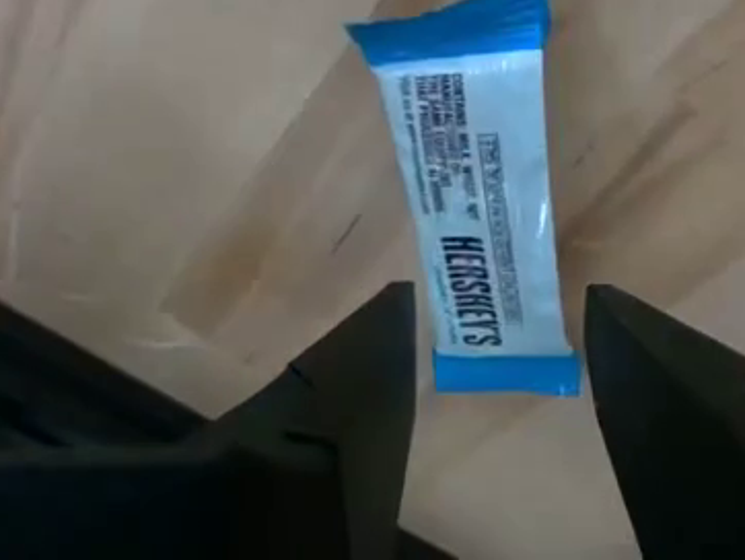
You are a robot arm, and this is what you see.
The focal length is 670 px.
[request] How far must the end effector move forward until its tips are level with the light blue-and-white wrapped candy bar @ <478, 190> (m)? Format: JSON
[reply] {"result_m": 0.017}
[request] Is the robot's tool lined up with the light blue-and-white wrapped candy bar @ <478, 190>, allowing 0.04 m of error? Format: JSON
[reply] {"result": true}
